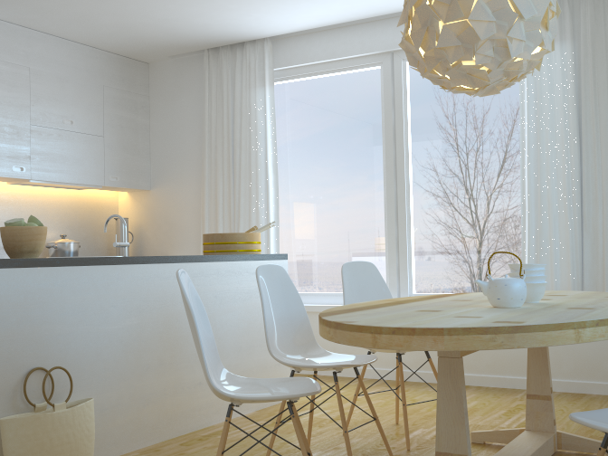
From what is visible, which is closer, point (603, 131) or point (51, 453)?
point (51, 453)

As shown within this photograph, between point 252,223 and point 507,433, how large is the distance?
309 cm

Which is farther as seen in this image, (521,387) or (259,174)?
(259,174)

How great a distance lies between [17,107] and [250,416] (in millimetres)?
2930

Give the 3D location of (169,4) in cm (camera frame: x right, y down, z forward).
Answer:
(-94, -156, 553)

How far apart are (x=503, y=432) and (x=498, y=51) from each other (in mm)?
1849

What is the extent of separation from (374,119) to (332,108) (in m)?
0.38

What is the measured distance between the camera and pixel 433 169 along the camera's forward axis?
596cm

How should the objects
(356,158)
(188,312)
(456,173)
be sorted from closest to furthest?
(188,312)
(456,173)
(356,158)

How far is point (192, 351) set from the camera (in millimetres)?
4313

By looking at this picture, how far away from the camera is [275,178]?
21.3ft

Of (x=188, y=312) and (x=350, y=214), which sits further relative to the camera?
(x=350, y=214)

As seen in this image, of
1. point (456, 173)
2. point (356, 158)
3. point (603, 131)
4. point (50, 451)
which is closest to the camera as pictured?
point (50, 451)

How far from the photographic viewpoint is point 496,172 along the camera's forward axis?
5744mm

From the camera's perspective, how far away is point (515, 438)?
3.67 metres

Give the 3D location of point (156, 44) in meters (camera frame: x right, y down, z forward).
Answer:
(-1.22, -1.52, 6.55)

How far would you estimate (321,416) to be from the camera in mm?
4669

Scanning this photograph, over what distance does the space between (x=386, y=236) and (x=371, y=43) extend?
57.8 inches

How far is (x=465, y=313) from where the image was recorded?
9.20ft

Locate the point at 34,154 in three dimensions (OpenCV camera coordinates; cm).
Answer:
(-204, -56, 596)

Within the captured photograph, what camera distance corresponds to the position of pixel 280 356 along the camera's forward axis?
11.6 feet

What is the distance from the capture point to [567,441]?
3.78 meters

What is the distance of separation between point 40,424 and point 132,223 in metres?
4.17
